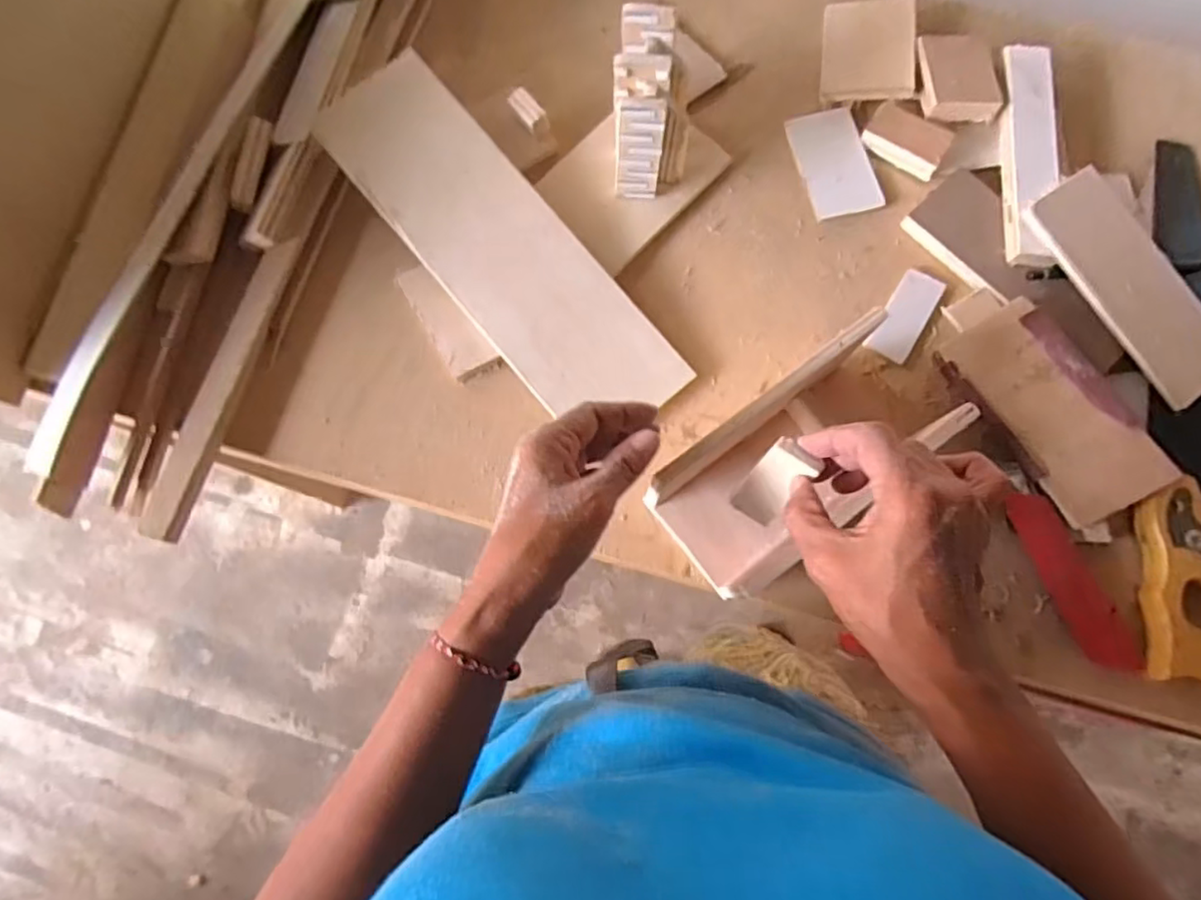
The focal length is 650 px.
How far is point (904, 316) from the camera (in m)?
0.48
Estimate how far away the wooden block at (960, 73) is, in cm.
50.5
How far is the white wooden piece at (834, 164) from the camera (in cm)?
51.9
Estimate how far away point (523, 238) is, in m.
0.48
